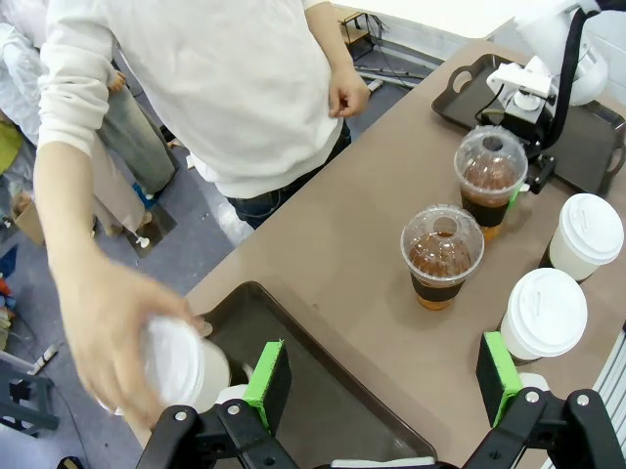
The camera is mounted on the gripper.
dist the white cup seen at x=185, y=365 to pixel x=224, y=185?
479 mm.
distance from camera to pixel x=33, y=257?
2148 mm.
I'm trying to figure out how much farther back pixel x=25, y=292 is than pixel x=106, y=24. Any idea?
1617 mm.
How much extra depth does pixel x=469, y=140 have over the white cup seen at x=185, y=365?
95 mm.
